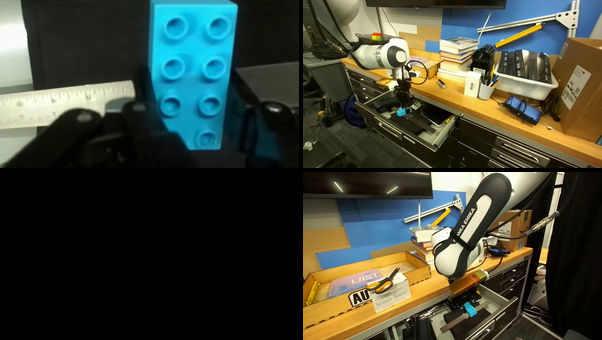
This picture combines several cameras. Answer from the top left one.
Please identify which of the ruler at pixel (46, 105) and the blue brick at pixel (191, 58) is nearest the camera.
the blue brick
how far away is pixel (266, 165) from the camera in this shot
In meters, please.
0.119 m
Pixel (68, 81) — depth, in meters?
0.260 m
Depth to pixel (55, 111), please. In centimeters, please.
23.9 cm
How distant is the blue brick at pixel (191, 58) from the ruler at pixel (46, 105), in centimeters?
12.2 cm
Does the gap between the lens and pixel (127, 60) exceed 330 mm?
no
